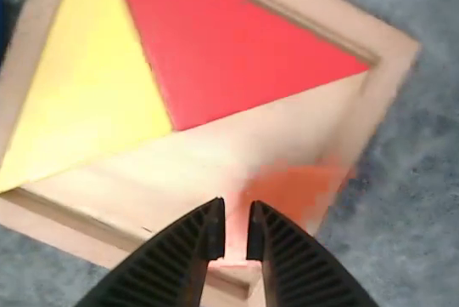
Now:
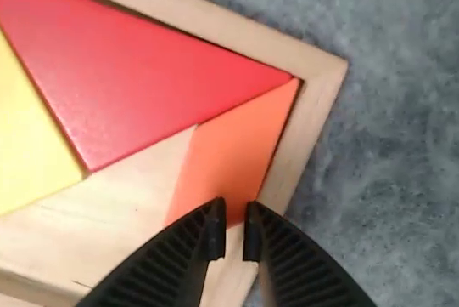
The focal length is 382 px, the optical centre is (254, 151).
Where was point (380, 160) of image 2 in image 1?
[435, 138]
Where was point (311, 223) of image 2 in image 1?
[366, 190]
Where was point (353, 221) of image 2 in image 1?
[403, 192]
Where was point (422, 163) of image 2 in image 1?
out of view
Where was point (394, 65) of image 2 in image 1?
[457, 52]
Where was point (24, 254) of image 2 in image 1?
[102, 199]
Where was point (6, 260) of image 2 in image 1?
[85, 204]
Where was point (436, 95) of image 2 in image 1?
out of view
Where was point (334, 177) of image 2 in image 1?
[392, 150]
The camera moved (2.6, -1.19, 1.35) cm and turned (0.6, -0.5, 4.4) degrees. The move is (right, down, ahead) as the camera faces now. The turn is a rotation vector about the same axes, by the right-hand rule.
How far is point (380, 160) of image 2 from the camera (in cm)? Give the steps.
In image 1: (435, 138)
Lens distortion: small
Without the rotation = (435, 138) rotated by (-0.6, 0.5, -4.4) degrees = (438, 128)
Parallax in x = 438 − 380 = 58 px
Pixels from centre = 438 − 254 = 184 px
Depth = (focal length × move right − pixels from centre × move ahead) ÷ parallax = (382 × 2.6 − 184 × 1.35) ÷ 58 = (993.2 − 248.4) ÷ 58 = 744.8 ÷ 58 = 12.8 cm
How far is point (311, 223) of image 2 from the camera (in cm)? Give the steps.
In image 1: (366, 190)
Lens distortion: small
Without the rotation = (366, 190) rotated by (-0.6, 0.5, -4.4) degrees = (373, 185)
Parallax in x = 373 − 311 = 62 px
Pixels from centre = 373 − 254 = 119 px
Depth = (focal length × move right − pixels from centre × move ahead) ÷ parallax = (382 × 2.6 − 119 × 1.35) ÷ 62 = (993.2 − 160.65) ÷ 62 = 832.55 ÷ 62 = 13.4 cm
